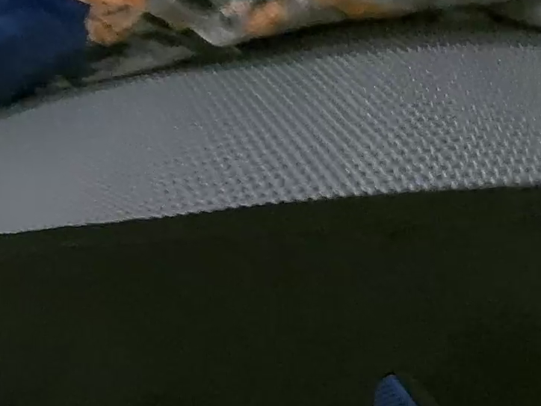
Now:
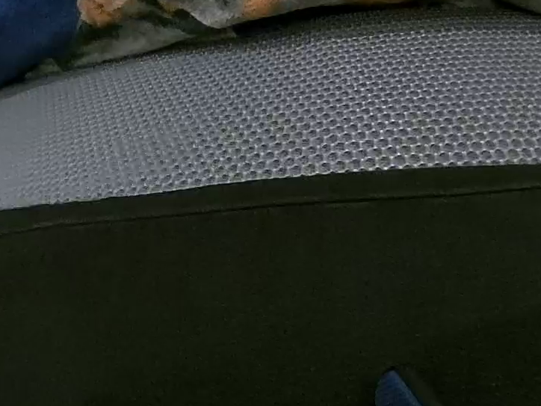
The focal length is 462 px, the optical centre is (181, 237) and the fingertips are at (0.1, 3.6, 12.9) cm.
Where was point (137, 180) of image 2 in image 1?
[151, 201]
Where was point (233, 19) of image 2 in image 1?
[238, 38]
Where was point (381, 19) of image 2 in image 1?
[379, 33]
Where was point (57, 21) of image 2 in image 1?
[65, 40]
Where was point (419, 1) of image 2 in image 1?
[416, 16]
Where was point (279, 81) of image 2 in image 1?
[283, 99]
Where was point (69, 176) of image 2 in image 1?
[84, 197]
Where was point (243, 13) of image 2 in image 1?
[247, 32]
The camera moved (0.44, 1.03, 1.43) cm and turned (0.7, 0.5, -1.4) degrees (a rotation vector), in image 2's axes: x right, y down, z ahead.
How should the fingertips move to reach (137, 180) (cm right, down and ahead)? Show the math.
In image 1: (151, 201)
Lens distortion: small
With the camera's turn undone = (151, 201) rotated by (-0.7, -0.5, 1.4) degrees = (148, 206)
Disparity in y = 206 - 180 = 26 px
Pixels from centre = 206 - 237 = -31 px
Depth = (focal length * move down - pixels from centre * move ahead) / disparity = (462 * 1.03 - (-31) * 1.43) / 26 = (475.86 - (-44.33)) / 26 = 520.19 / 26 = 20.0 cm
Right of the camera = (x - centre x) * depth / focal length = (137 - 181) * 20.0 / 462 = -1.9 cm
Down from the camera = (y - centre y) * depth / focal length = (180 - 237) * 20.0 / 462 = -2.5 cm
Offset = (right, down, depth) - fingertips = (-1.9, -2.5, 20.0) - (0.1, 3.6, 12.9) = (-2.0, -6.1, 7.1) cm
Would closing now pinch that exact spot? no
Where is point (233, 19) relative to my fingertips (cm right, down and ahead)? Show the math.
In image 1: (238, 38)
Lens distortion: too large to triangulate
Depth by eye: about 24.1 cm
Right of the camera: about 3.0 cm
Down from the camera: about -12.4 cm
Offset = (right, down, depth) - fingertips = (3.0, -12.4, 24.1) - (0.1, 3.6, 12.9) = (2.9, -16.0, 11.2) cm
Would closing now pinch that exact spot? no
